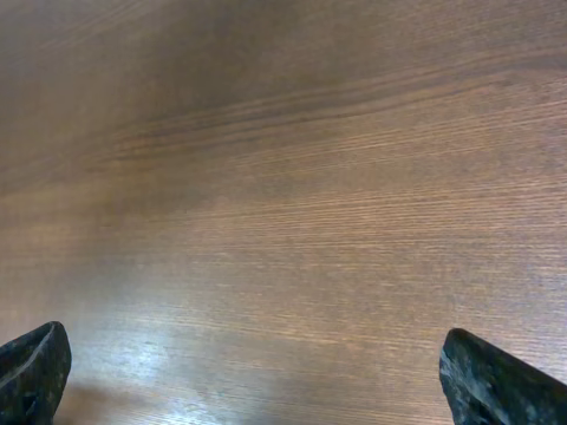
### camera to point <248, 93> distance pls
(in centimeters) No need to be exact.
Maybe 35 centimeters.

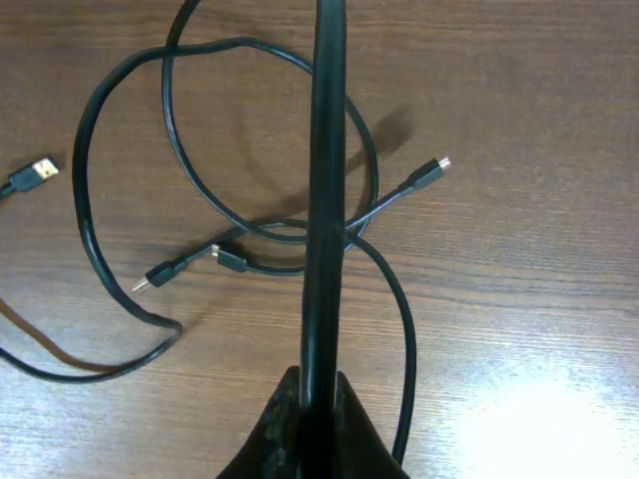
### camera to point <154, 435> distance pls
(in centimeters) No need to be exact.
Maybe 33 centimeters.

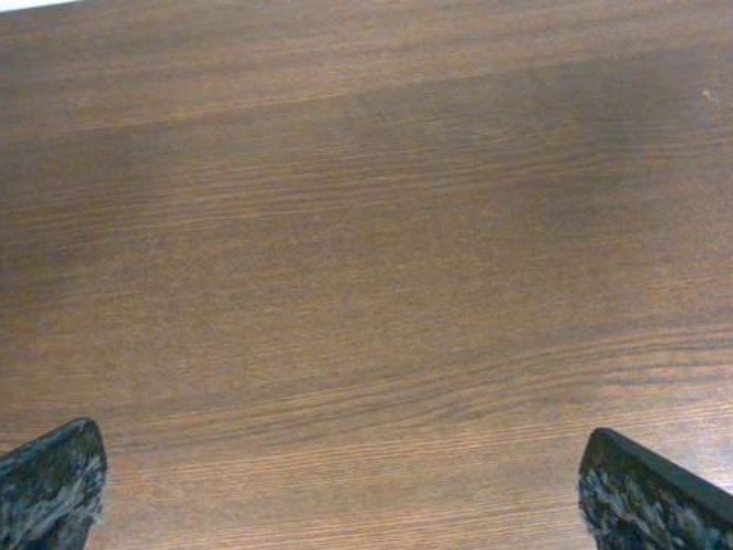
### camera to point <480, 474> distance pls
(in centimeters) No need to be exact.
Maybe 34 centimeters.

